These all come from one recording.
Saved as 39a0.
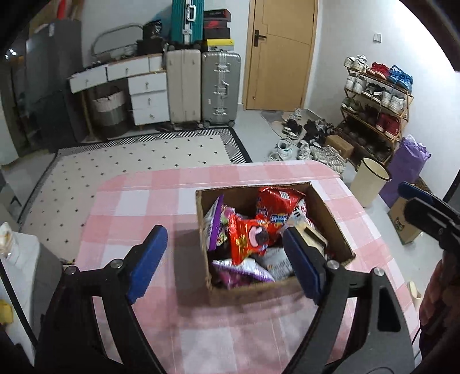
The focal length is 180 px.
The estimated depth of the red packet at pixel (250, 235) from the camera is 0.28 metres.
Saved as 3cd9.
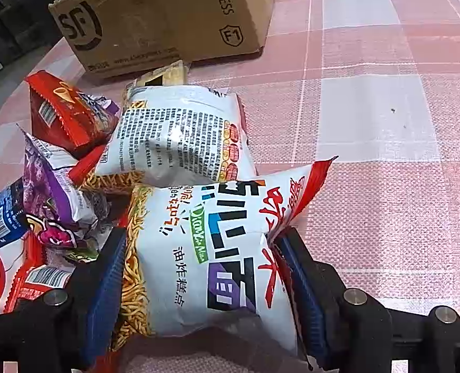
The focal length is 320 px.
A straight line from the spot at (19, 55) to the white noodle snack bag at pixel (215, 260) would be 3.82 metres long.
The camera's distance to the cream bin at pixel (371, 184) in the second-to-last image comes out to 1.06 metres.
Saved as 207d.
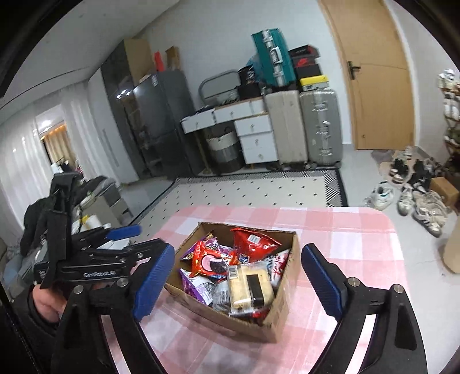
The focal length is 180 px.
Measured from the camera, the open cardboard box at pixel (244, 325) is 0.19 metres away.
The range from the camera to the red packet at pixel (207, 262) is 0.32 metres.
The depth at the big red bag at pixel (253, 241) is 0.32 metres.
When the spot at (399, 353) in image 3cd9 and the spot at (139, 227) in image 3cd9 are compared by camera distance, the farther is the spot at (139, 227) in image 3cd9.
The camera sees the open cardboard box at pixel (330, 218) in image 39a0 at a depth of 0.28 metres.
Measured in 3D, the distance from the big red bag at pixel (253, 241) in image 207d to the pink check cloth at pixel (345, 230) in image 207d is 0.27 metres.
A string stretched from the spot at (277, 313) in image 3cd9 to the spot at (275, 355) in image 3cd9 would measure 0.07 metres.
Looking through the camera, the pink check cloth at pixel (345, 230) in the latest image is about 0.40 metres away.
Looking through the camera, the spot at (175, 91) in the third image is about 2.12 metres away.
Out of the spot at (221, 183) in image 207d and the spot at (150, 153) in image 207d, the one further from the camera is the spot at (150, 153) in image 207d.
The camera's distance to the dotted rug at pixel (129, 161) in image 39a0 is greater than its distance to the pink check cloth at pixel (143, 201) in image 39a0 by 1.09 metres.
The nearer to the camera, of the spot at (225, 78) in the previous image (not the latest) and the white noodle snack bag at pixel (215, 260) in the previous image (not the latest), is the white noodle snack bag at pixel (215, 260) in the previous image (not the latest).
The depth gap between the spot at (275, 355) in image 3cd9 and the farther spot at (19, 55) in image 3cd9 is 2.65 metres.
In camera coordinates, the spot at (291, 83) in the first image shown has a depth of 2.60 metres.
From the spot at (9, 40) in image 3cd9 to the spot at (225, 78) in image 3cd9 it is 3.63 metres.
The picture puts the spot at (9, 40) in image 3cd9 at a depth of 2.62 metres.
